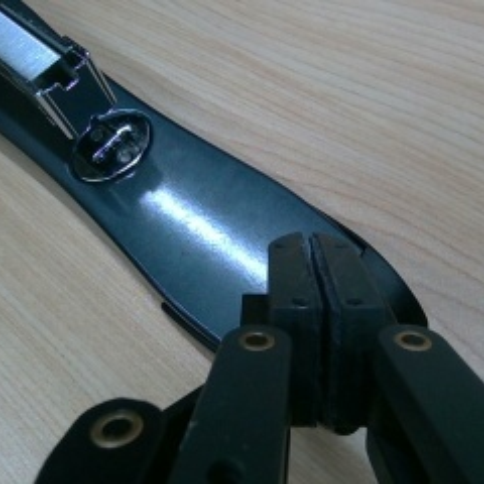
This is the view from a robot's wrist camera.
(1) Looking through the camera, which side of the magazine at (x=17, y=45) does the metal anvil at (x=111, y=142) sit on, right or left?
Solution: right
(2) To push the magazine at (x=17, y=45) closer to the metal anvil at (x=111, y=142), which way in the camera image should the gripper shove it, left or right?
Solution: right
